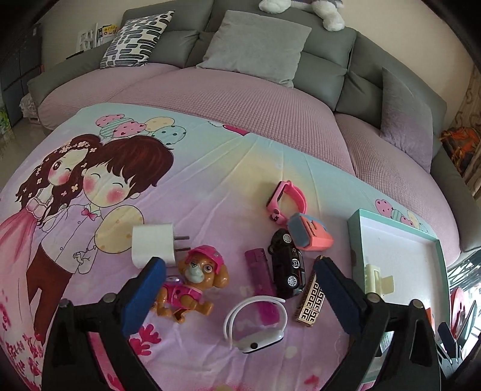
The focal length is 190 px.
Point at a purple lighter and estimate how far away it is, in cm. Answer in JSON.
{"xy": [260, 271], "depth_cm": 17.5}
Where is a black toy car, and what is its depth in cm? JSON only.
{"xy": [287, 265], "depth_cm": 16.5}
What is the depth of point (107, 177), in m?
0.207
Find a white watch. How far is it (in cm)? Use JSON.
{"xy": [255, 322], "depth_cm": 15.3}
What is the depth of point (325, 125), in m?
0.464
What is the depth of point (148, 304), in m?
0.078
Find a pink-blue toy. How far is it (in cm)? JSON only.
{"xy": [310, 232], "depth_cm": 16.4}
